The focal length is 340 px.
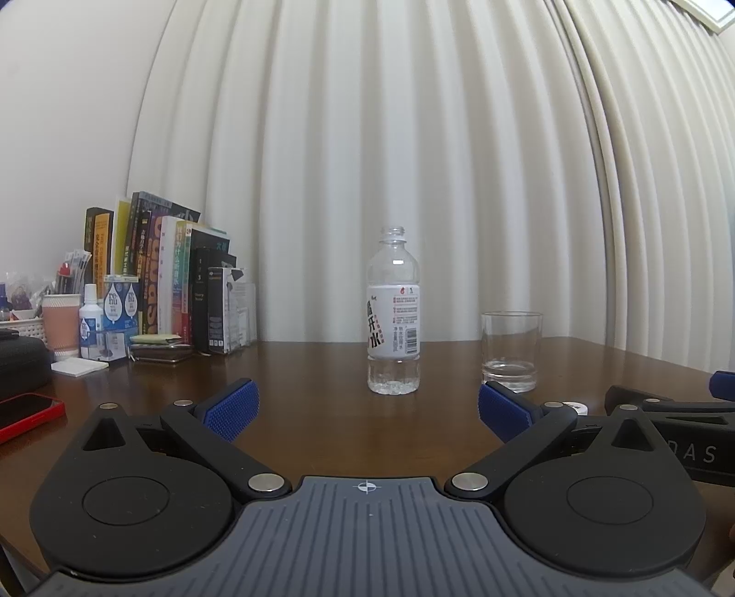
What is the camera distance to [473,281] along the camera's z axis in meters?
0.75

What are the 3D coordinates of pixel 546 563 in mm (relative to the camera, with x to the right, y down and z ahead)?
(29, 41, 38)

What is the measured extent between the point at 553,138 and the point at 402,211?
1.454 feet

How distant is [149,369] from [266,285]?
34.8 cm

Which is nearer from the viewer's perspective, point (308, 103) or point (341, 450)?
point (341, 450)

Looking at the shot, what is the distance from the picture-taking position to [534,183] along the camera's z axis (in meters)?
0.71

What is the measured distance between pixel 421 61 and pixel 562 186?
48.5cm

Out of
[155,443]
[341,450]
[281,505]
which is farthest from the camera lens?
[341,450]

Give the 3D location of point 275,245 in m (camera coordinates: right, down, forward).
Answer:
(-0.202, -0.136, 0.728)

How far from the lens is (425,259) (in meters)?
0.74

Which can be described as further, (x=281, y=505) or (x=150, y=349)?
(x=150, y=349)

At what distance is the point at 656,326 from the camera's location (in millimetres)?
646

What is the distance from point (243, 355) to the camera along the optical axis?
1.829 ft

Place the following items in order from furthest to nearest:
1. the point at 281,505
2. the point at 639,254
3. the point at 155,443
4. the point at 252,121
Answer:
the point at 252,121
the point at 639,254
the point at 155,443
the point at 281,505

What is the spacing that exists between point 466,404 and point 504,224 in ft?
1.72

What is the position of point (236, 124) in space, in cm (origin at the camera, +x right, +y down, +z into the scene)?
(-33.0, -46.1, 73.1)

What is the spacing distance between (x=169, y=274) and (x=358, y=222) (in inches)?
16.33

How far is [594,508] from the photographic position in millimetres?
46

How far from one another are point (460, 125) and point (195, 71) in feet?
2.49

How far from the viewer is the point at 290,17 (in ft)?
2.39

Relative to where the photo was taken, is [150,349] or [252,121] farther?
[252,121]

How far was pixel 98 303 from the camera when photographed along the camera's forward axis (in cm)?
45.3

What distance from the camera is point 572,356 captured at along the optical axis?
1.610ft
